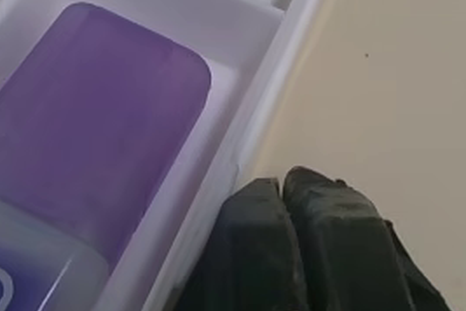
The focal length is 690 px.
If one sentence says the cap at [79, 140] is not left of centre and another says the cap at [79, 140] is not right of centre, which sentence is correct, the second or the first?
[A] the first [B] the second
B
After exchanging the two side halves of this picture, would the right half contain the cap at [79, 140]?
[A] yes [B] no
A
